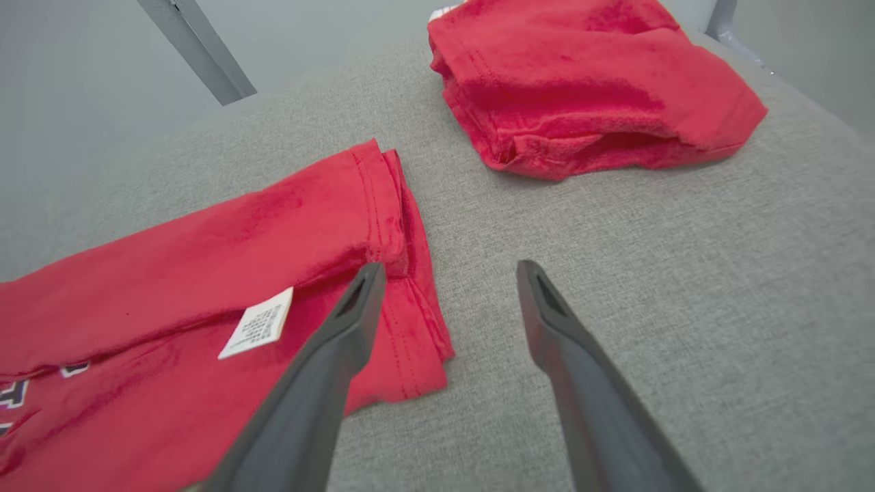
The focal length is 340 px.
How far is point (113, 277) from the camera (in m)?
0.20
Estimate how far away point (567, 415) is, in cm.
6.9
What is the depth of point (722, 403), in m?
0.12
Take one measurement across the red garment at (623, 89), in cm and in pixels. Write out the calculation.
True size ≈ 17.1 cm
Edge pixels: (444, 89), (750, 89)
Apparent size = 750 − 444 = 306 px
